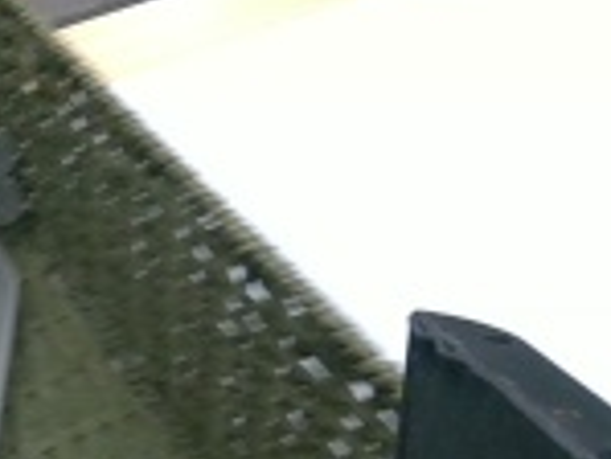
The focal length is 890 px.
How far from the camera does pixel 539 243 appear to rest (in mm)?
418

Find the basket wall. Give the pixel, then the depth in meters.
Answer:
(207, 334), 0.266 meters

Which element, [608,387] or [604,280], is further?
[604,280]

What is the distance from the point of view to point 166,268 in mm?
274

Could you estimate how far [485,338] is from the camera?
104mm

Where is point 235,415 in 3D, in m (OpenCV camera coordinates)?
(-0.021, 0.056, 0.266)

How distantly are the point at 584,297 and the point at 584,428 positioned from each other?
323 mm

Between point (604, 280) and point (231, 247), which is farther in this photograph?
point (604, 280)

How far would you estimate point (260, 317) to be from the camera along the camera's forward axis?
23.9 centimetres

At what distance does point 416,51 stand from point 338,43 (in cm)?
4.2

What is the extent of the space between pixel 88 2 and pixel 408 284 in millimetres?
1495

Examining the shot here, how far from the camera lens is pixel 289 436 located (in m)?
0.245

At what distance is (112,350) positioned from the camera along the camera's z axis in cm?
33.1

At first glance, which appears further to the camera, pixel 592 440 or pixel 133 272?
pixel 133 272

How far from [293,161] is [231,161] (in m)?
0.030

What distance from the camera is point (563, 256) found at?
414 mm

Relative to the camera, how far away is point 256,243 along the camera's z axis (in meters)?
0.230

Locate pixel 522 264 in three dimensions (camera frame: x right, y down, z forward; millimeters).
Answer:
(89, 16, 406)
